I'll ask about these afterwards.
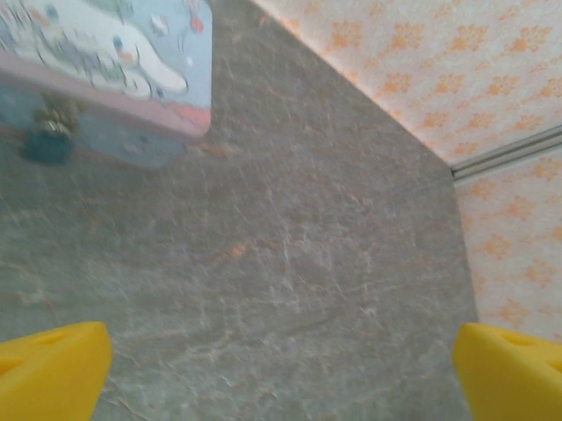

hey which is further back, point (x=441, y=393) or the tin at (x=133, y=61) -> Point (x=441, y=393) is the more distant one.
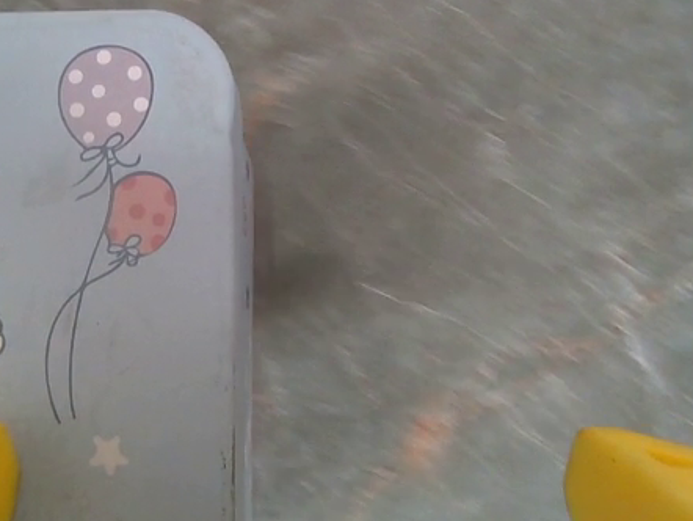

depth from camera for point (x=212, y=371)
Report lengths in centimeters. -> Close to 9.0 cm.
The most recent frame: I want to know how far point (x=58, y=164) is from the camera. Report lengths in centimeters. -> Point (x=58, y=164) sits about 8.9 cm away.
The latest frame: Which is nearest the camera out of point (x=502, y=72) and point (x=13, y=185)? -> Point (x=13, y=185) is closer.
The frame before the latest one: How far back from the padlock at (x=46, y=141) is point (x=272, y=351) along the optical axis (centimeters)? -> Approximately 10.1 cm.
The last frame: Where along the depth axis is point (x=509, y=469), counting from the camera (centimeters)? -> I'd estimate 17.1 cm.
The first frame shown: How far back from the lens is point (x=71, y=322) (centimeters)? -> Looks like 21.7 cm.
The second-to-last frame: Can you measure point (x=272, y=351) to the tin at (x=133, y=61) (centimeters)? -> Estimated: 25.7 cm.
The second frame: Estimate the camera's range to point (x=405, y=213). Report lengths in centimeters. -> Roughly 17.2 cm from the viewpoint.
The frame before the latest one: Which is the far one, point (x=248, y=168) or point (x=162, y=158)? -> Point (x=248, y=168) lies farther out.
